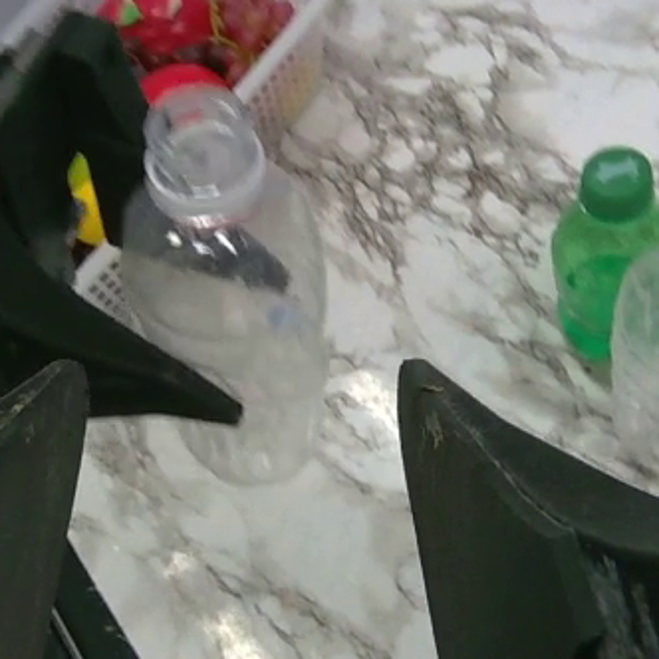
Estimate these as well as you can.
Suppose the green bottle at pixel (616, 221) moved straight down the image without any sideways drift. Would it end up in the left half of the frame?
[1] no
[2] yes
1
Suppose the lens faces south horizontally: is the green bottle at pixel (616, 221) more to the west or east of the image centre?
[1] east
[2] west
2
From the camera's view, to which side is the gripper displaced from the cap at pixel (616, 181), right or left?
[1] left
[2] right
1
